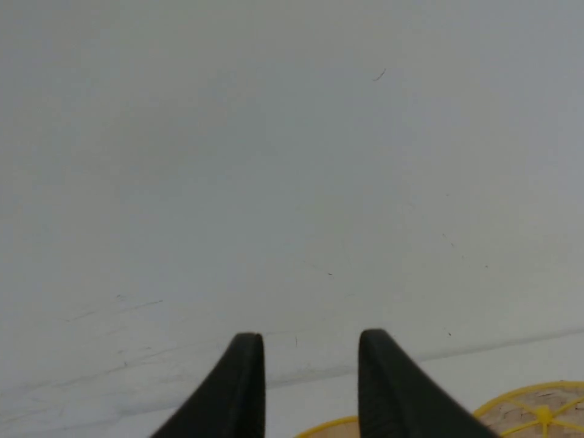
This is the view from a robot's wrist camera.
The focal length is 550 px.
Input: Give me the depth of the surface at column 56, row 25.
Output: 881 mm.
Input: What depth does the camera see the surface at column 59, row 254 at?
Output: 1082 mm.
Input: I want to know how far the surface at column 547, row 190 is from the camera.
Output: 757 mm.
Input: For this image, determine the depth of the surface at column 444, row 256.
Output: 833 mm.
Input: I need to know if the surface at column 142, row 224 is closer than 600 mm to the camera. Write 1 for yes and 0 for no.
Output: 0
